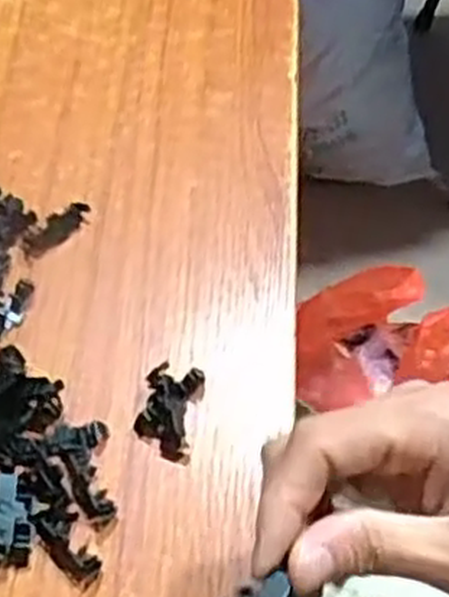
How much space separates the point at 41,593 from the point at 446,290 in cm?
81.7

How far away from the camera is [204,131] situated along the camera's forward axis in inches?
17.85

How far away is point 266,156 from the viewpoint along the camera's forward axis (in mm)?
444

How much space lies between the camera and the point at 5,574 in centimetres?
33.0

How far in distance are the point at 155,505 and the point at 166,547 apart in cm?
1.8

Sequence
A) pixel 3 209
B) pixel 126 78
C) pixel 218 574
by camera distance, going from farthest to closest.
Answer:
pixel 126 78
pixel 3 209
pixel 218 574

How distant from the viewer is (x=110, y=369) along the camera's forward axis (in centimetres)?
37.8

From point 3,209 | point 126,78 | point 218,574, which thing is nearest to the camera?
point 218,574

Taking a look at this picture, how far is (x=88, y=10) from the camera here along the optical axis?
0.509 meters

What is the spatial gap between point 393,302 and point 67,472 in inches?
21.46

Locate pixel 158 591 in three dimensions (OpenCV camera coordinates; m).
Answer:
(-0.024, 0.107, 0.325)

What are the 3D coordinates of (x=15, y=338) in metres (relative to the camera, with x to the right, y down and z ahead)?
(-0.091, 0.017, 0.388)

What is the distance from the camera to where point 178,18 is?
0.499 metres

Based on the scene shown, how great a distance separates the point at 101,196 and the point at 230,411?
13.1cm

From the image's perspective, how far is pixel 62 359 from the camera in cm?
38.1

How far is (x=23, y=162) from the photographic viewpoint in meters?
0.445

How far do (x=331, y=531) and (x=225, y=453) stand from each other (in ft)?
0.362

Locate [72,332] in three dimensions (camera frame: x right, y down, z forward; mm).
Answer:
(-67, 15, 391)

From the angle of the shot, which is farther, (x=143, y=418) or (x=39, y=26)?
(x=39, y=26)

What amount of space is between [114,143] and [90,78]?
50mm

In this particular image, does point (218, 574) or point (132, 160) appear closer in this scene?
point (218, 574)

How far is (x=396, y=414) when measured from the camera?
251 mm
